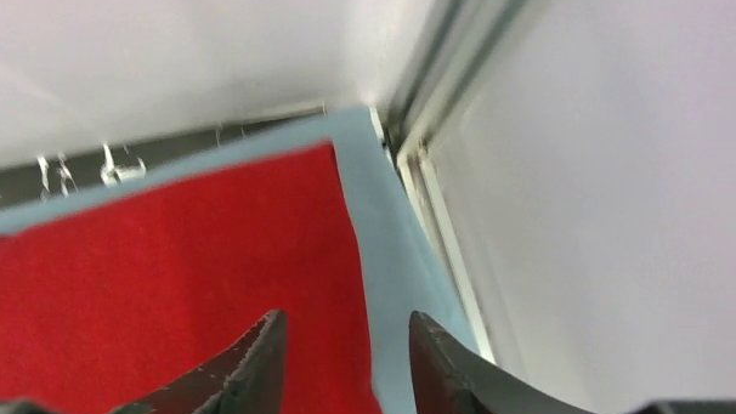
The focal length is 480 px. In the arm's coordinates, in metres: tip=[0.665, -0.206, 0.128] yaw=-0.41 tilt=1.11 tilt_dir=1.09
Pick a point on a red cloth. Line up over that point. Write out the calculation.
Red cloth: pixel (86, 310)
Spot straight below the gripper: (327, 341)
Gap right in the image ≈ -0.109 m
Gap up in the image ≈ 0.014 m
Image right, in the arm's axes = (cos(yaw), sin(yaw)) = (cos(-0.41), sin(-0.41)) = (0.917, -0.399)
Image up, in the arm's axes = (-sin(yaw), cos(yaw)) = (0.399, 0.917)
Move = gap right × image right + gap up × image up = -0.109 × (0.917, -0.399) + 0.014 × (0.399, 0.917) = (-0.094, 0.056) m
New position = tip + move = (0.665, -0.206) + (-0.094, 0.056) = (0.571, -0.150) m
Length of the move = √((-0.094)² + 0.056²) = 0.109 m
Lined up before the move (within 0.02 m)? 0.109 ≥ 0.02, so no
